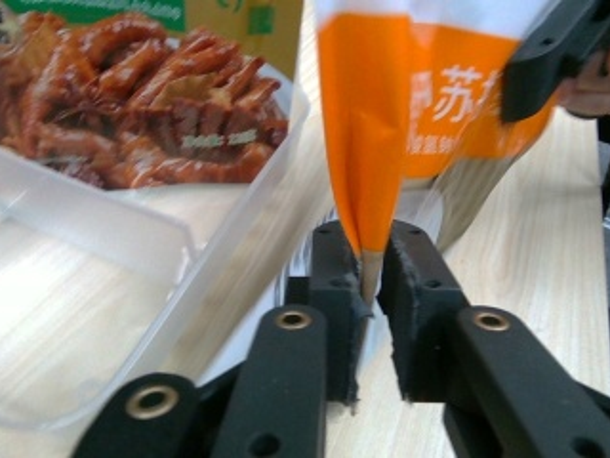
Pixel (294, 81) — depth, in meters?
0.23 meters
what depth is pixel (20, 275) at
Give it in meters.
0.22 meters
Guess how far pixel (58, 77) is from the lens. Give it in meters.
0.19 meters
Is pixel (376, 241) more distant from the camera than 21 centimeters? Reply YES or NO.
NO
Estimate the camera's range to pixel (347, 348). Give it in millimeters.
79 millimeters
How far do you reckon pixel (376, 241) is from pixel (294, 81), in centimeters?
17 centimeters
